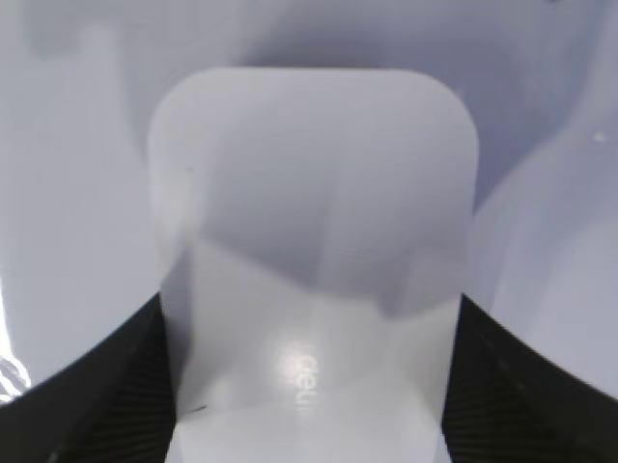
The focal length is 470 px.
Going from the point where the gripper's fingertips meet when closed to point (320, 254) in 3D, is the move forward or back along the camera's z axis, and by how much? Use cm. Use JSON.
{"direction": "back", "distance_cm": 2.3}

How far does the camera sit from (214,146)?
0.092 meters

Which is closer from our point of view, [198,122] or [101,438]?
[101,438]

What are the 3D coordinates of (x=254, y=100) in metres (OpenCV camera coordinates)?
(-0.011, -0.021, 0.089)

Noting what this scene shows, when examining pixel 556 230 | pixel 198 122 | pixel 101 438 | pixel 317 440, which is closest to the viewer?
pixel 101 438

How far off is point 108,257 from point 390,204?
0.275 feet

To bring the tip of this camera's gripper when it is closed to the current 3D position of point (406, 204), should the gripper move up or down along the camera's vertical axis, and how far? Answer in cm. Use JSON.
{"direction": "up", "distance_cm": 2.7}

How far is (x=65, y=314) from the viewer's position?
14.1 centimetres

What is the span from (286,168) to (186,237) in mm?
25

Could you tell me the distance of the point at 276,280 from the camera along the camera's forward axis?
9.9cm

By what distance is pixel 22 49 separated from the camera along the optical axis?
4.34 inches

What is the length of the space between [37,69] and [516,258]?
13.7 centimetres

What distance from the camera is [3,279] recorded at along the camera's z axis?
13.5 centimetres

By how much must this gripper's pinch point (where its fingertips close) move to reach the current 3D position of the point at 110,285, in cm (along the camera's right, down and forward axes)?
(-5.7, -0.5, 1.6)

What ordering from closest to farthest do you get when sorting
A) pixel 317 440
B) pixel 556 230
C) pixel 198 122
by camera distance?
pixel 198 122 → pixel 317 440 → pixel 556 230

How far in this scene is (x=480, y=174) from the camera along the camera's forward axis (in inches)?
5.10

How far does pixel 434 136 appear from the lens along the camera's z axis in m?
0.091

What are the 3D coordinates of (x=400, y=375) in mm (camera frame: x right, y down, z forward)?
(20, 36, 106)

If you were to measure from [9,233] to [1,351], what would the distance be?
0.137 ft

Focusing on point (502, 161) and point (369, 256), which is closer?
point (369, 256)

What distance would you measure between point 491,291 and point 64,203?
0.125 m

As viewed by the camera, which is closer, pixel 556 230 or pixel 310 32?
pixel 310 32

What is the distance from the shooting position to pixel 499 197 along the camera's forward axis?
13.3 centimetres

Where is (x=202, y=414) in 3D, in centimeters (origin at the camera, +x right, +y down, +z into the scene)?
(-2.5, 4.6, 10.9)

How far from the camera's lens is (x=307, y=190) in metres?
0.094

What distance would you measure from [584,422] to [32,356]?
0.148 meters

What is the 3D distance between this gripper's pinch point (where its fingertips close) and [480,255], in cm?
5.6
